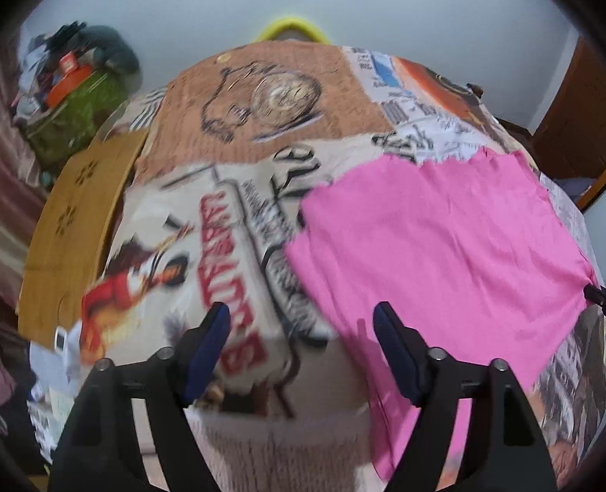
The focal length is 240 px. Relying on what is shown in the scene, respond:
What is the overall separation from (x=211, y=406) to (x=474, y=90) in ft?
3.459

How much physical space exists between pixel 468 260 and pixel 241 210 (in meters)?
0.249

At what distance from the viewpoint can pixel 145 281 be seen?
200mm

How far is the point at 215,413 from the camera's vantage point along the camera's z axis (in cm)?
14.0

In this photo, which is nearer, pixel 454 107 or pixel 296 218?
pixel 296 218

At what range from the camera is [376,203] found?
196mm

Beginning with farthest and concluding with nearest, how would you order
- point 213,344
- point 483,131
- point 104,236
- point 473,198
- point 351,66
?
point 351,66 → point 483,131 → point 104,236 → point 473,198 → point 213,344

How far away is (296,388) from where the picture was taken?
141mm

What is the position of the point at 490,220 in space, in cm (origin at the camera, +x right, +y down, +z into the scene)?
(17.8, -2.4, 17.5)

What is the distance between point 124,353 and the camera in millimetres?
151

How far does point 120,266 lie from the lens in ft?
0.752

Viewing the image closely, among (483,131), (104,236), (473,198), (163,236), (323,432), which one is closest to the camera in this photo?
(323,432)

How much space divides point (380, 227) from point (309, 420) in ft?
0.509

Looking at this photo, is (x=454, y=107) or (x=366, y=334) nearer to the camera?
(x=366, y=334)

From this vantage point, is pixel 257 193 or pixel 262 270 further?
pixel 257 193

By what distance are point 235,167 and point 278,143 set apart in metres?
0.074

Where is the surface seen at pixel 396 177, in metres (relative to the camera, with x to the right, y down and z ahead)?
(0.090, -0.066, 0.210)

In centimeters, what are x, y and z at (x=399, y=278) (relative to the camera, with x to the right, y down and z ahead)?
(6.9, 2.3, 16.0)

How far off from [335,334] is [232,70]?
495mm

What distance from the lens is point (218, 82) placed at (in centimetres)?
37.1

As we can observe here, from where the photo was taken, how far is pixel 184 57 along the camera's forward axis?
2.807 feet

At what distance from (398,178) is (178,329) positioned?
9.33 inches

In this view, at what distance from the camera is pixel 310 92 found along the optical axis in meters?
0.351
